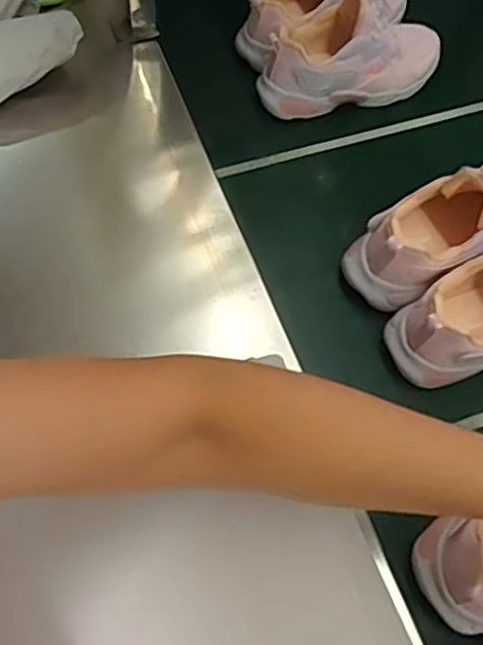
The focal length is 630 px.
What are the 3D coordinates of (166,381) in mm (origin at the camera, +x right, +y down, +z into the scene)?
(-39, 29, 329)

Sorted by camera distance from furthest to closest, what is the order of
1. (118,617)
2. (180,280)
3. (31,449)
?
(180,280), (118,617), (31,449)

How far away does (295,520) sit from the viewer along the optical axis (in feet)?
1.38

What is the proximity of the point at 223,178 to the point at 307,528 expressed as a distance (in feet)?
1.20

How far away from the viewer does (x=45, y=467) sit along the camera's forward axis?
288mm

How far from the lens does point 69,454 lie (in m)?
0.29

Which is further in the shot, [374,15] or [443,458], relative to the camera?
[374,15]

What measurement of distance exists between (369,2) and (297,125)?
0.15 m

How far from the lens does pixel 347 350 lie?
1.936 feet

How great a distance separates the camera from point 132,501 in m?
0.40

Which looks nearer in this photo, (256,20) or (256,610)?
(256,610)

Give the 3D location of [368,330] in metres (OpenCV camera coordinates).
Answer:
(0.117, 0.005, 0.598)

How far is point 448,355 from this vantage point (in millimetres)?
523

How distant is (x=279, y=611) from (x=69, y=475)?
18.1cm

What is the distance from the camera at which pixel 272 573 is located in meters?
0.41

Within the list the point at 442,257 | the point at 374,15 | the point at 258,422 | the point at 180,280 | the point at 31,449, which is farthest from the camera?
the point at 180,280

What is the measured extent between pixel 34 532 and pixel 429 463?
0.23 metres

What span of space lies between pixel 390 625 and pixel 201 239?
99.0cm

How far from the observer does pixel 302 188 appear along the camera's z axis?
645 mm

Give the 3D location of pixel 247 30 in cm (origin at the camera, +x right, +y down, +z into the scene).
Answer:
(0.8, -33.4, 68.0)

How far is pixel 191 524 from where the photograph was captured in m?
0.41

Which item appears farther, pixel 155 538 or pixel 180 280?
pixel 180 280

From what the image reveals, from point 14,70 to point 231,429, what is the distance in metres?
0.44
